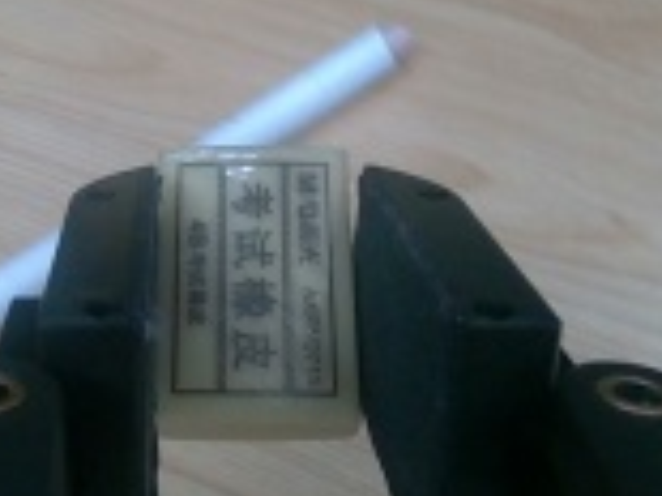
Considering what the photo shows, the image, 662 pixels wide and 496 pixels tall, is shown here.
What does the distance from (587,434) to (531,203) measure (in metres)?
0.167

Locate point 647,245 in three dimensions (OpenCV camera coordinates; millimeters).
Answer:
(71, -1, 230)

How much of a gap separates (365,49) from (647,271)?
0.277ft

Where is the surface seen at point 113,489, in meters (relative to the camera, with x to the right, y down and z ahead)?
(-0.018, 0.020, 0.077)

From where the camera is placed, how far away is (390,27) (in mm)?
251

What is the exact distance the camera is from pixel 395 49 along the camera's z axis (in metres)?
0.248

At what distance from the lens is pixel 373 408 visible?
9.4 centimetres

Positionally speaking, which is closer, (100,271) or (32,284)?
(100,271)

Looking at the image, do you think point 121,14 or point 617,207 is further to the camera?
point 121,14

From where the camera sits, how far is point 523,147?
241mm

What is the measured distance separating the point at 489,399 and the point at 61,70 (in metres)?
0.202

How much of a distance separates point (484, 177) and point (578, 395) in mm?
165

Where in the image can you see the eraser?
(254, 292)

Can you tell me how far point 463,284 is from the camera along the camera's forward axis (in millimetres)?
81

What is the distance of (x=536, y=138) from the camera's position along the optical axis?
9.56 inches

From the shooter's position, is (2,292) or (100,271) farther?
(2,292)

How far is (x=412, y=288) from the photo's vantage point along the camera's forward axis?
86 mm

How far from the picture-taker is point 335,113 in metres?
0.245
